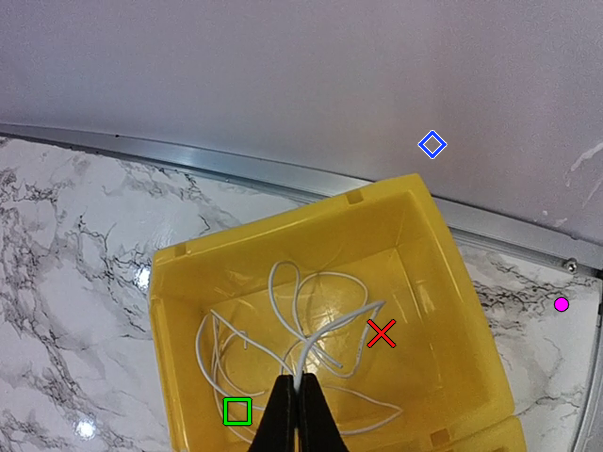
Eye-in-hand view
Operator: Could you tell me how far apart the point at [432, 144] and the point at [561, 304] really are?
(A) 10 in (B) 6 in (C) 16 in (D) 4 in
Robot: B
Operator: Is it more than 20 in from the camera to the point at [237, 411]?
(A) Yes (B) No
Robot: B
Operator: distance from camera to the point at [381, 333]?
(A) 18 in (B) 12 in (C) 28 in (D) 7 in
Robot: D
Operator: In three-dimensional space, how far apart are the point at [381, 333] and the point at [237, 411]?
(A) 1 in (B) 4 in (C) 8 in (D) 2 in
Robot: B
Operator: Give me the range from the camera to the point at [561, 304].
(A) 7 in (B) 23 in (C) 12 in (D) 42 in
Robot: A
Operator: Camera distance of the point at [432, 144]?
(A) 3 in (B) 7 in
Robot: B
